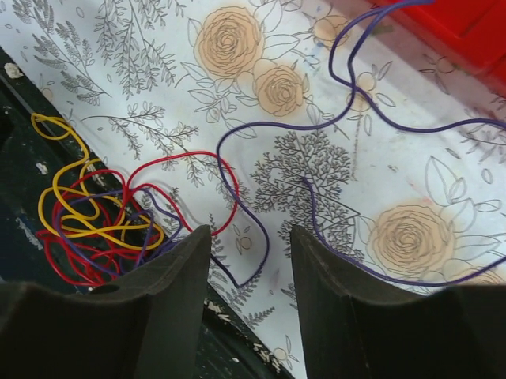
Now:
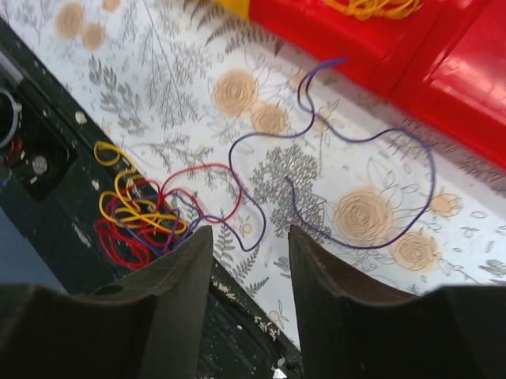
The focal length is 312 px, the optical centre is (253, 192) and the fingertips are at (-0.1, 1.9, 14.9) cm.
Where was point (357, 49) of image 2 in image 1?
out of view
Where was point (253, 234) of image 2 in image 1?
[254, 251]
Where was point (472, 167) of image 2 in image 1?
out of view
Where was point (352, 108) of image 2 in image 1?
[411, 76]
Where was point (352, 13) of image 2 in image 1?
out of view
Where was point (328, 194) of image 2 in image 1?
[363, 205]
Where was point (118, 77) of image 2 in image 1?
[55, 11]
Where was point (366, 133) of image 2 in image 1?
[429, 117]
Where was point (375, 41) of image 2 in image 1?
out of view
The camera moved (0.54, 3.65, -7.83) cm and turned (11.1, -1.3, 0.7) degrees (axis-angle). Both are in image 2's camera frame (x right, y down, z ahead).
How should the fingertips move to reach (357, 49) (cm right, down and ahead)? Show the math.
In image 1: out of view, so can't triangulate
Depth ≈ 19.6 cm
Right of the camera = (x − centre x) × depth ÷ focal length = (357 − 253) × 19.6 ÷ 312 = 6.5 cm
Down from the camera = (y − centre y) × depth ÷ focal length = (49 − 192) × 19.6 ÷ 312 = -9.0 cm
Offset = (right, down, depth) − fingertips = (6.5, -9.0, 19.6) − (-0.1, 1.9, 14.9) = (6.6, -10.9, 4.7) cm
Is that point where the fingertips would close? no
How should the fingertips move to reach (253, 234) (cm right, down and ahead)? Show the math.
In image 1: (254, 251)
Lens distortion: small
Without the rotation = (254, 251) rotated by (-11.1, 1.3, -0.7) degrees = (263, 317)
Disparity in y = 317 − 234 = 83 px
Pixels from centre = 317 − 192 = 125 px
Depth = (focal length × move down − pixels from centre × move ahead) ÷ disparity = (312 × 3.65 − 125 × (-7.83)) ÷ 83 = (1138.8 − (-978.75)) ÷ 83 = 2117.55 ÷ 83 = 25.5 cm
Right of the camera = (x − centre x) × depth ÷ focal length = (253 − 253) × 25.5 ÷ 312 = 0.0 cm
Down from the camera = (y − centre y) × depth ÷ focal length = (234 − 192) × 25.5 ÷ 312 = 3.4 cm
Offset = (right, down, depth) − fingertips = (0.0, 3.4, 25.5) − (-0.1, 1.9, 14.9) = (0.1, 1.5, 10.6) cm
Is that point where the fingertips would close? no
